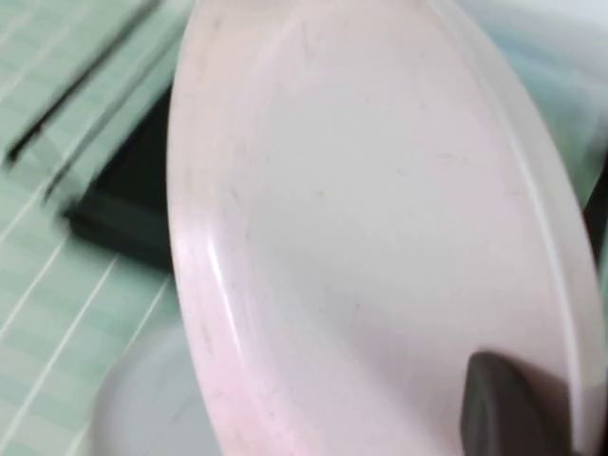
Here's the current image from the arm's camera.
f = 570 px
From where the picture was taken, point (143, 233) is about 49.7 centimeters away.
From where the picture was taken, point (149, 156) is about 55.0 centimeters away.
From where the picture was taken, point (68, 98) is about 46.1 centimeters away.
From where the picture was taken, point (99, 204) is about 50.7 centimeters away.
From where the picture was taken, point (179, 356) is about 44.9 centimeters away.
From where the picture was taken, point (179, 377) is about 44.3 centimeters away.
